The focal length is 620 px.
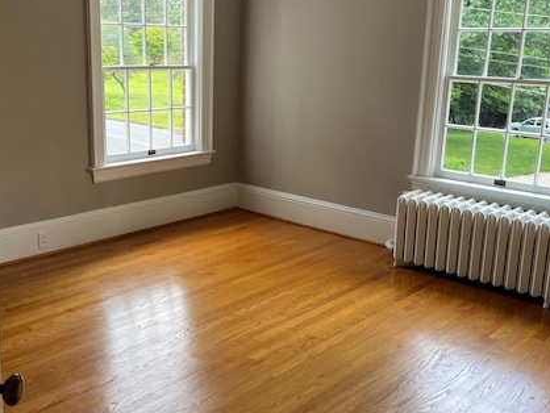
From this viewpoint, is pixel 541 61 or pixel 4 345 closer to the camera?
pixel 4 345

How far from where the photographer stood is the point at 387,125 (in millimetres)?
4855

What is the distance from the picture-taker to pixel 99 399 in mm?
2755

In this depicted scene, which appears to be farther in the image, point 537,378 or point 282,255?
point 282,255

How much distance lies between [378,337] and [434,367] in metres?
0.39

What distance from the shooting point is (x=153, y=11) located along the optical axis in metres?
4.94

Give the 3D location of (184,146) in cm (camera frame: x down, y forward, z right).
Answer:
(-53, 551, -80)

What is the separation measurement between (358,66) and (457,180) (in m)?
1.18

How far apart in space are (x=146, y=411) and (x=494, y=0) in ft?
11.2

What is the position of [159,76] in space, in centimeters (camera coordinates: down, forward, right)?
(-107, 512, -95)

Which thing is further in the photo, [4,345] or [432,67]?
[432,67]

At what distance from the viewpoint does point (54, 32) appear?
427 cm

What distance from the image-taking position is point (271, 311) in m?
3.76

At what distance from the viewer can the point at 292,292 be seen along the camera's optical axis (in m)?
4.07

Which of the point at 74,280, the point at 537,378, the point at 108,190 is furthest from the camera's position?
the point at 108,190

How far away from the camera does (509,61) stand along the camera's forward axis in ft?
13.9

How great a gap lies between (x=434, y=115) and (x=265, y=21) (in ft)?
5.85

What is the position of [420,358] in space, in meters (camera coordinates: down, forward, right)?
(0.79, 3.27, 0.75)

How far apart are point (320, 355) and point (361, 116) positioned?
234 cm

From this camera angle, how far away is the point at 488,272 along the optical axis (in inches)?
164

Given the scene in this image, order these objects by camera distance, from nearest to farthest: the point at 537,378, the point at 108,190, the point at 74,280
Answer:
the point at 537,378 < the point at 74,280 < the point at 108,190

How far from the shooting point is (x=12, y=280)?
403cm

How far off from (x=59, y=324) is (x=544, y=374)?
2.57 metres
